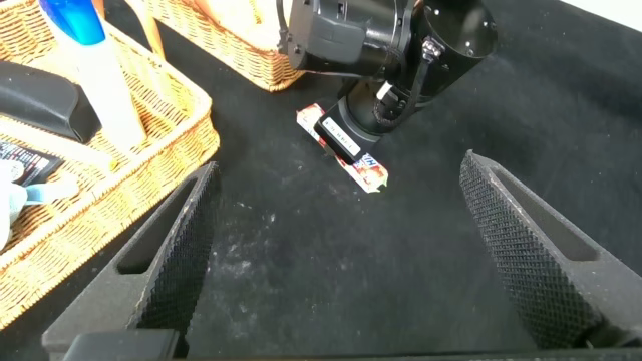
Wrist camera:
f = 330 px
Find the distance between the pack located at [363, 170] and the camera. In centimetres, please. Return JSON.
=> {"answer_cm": 36.1}
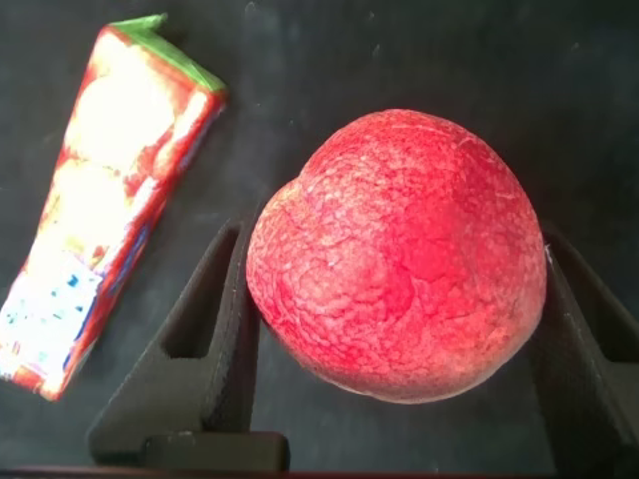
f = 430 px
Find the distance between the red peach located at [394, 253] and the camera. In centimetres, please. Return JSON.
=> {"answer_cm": 7.8}
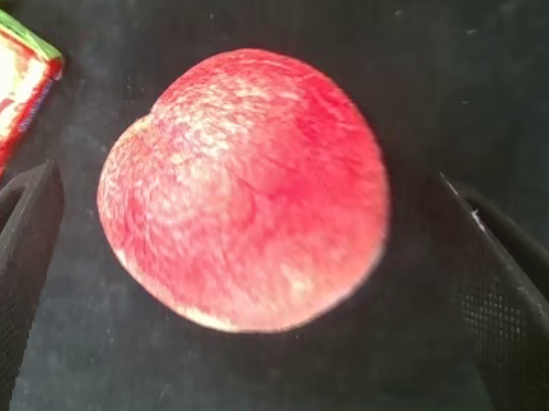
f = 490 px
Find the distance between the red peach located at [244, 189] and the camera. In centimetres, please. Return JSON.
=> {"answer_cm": 9.1}
